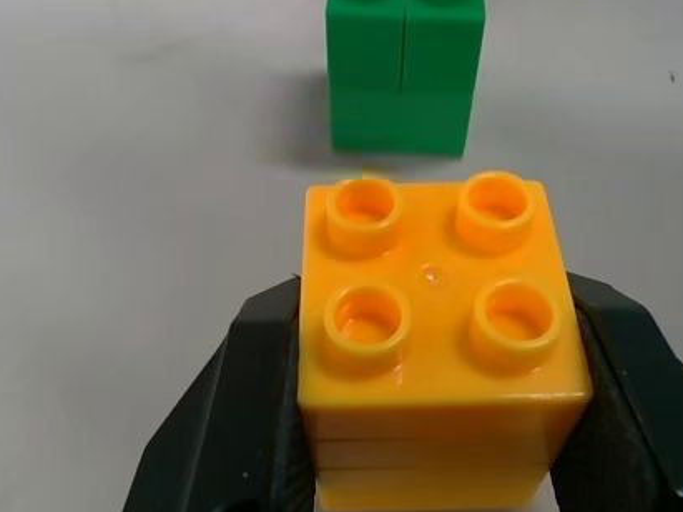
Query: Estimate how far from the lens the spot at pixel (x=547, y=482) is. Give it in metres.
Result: The camera is 0.089 m from the spot at pixel (x=547, y=482).
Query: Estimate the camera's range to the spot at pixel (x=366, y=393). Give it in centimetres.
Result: About 7.3 cm.
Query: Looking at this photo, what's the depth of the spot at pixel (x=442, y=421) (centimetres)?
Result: I'd say 7.5 cm.
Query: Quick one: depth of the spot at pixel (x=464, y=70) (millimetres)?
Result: I'd estimate 130 mm.
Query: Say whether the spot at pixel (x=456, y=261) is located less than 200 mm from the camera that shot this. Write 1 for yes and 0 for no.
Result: 1
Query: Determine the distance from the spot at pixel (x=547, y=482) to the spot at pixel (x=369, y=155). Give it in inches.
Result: Around 3.3 in, point to point.
